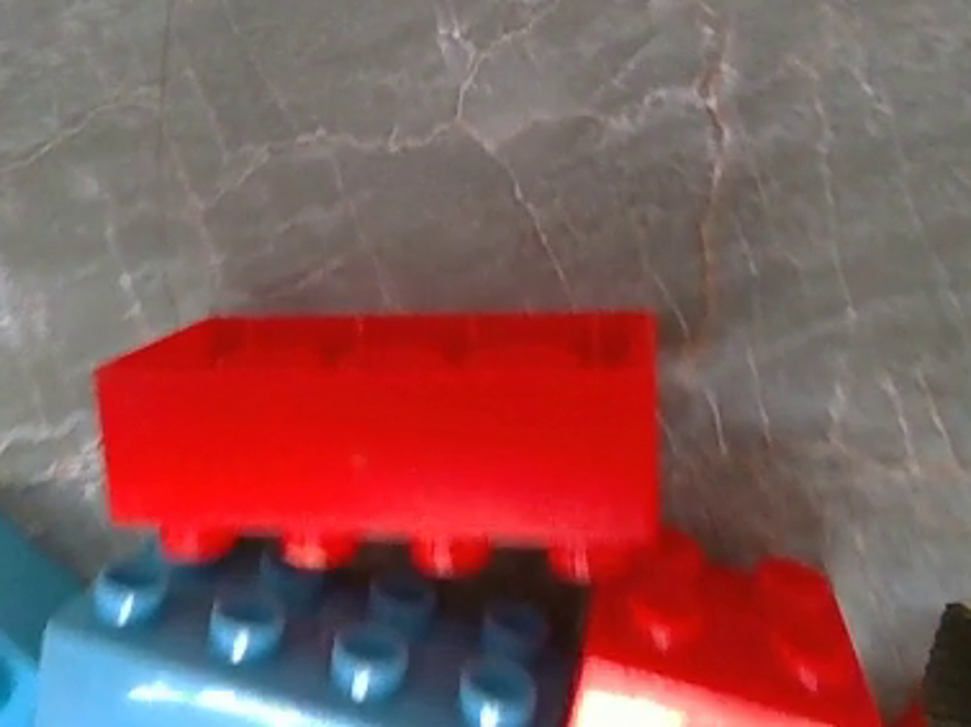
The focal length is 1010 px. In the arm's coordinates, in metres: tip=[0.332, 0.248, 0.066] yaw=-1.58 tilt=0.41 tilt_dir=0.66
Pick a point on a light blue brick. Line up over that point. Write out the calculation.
Light blue brick: pixel (319, 694)
Where the gripper would land: (475, 570)
Gap right in the picture ≈ -0.019 m
Gap up in the picture ≈ -0.017 m
Picture right, in the arm's axes = (cos(yaw), sin(yaw)) = (cos(-1.58), sin(-1.58)) = (-0.009, -1.000)
Picture up, in the arm's axes = (-sin(yaw), cos(yaw)) = (1.000, -0.009)
Move = gap right · picture right + gap up · picture up = -0.019 · (-0.009, -1.000) + (-0.017) · (1.000, -0.009) = (-0.017, 0.019) m
Target = tip + move = (0.332, 0.248) + (-0.017, 0.019) = (0.315, 0.267) m
Distance to move = √((-0.017)² + 0.019²) = 0.025 m
Lined up before moving (within 0.02 m)? 0.025 ≥ 0.02, so no
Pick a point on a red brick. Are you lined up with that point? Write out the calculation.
Red brick: pixel (381, 420)
Where the gripper would land: (475, 570)
Gap right in the picture ≈ -0.010 m
Gap up in the picture ≈ 0.017 m
Picture right, in the arm's axes = (cos(yaw), sin(yaw)) = (cos(-1.58), sin(-1.58)) = (-0.009, -1.000)
Picture up, in the arm's axes = (-sin(yaw), cos(yaw)) = (1.000, -0.009)
Move = gap right · picture right + gap up · picture up = -0.010 · (-0.009, -1.000) + 0.017 · (1.000, -0.009) = (0.017, 0.010) m
Target = tip + move = (0.332, 0.248) + (0.017, 0.010) = (0.349, 0.258) m
Distance to move = √(0.017² + 0.010²) = 0.01972 m
Lined up (within 0.02 m)? 0.01972 < 0.02, so yes
